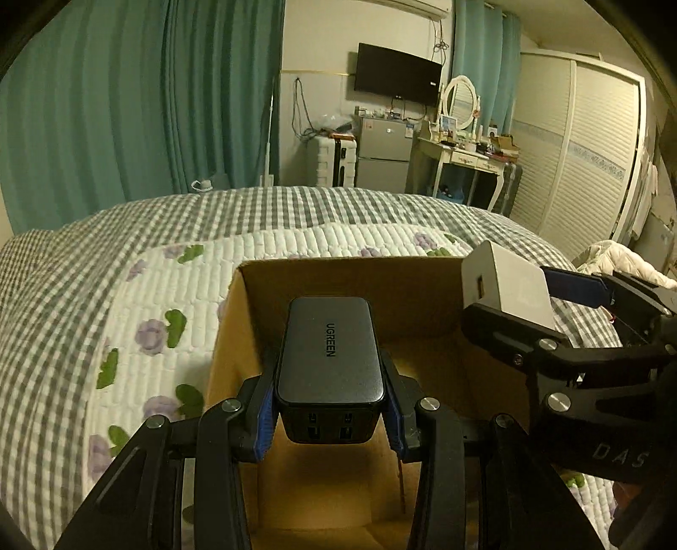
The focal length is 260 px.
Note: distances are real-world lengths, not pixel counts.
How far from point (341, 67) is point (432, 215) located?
1.83 meters

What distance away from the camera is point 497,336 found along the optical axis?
0.281 feet

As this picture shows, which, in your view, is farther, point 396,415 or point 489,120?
point 489,120

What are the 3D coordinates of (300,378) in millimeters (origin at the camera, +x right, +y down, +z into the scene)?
(-10, 32, 91)

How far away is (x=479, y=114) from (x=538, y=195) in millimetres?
906

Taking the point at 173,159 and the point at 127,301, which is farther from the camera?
the point at 173,159

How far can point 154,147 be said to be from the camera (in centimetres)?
135.2

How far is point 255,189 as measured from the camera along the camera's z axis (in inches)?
18.55

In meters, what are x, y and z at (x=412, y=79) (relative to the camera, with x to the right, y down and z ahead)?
(0.672, -1.680, 1.496)

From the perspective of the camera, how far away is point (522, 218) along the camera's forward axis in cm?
190.5

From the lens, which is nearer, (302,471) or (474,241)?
(302,471)

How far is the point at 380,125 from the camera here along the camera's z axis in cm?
148.5

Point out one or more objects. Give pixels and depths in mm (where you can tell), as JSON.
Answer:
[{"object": "small fridge", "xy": [383, 152], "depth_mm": 1621}, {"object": "grey checked cover", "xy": [254, 207], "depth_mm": 421}, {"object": "wardrobe", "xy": [584, 148]}, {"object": "open cardboard box", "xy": [347, 275], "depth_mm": 191}, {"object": "dark grey UGREEN charger", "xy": [330, 351], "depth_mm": 101}, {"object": "white charger", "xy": [508, 288], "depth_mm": 100}]

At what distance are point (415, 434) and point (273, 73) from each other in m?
2.22

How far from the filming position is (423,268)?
192 mm

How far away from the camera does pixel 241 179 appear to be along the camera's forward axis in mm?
1905

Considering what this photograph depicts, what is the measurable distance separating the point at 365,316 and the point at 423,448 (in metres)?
0.07

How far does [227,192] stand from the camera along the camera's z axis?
0.46 meters
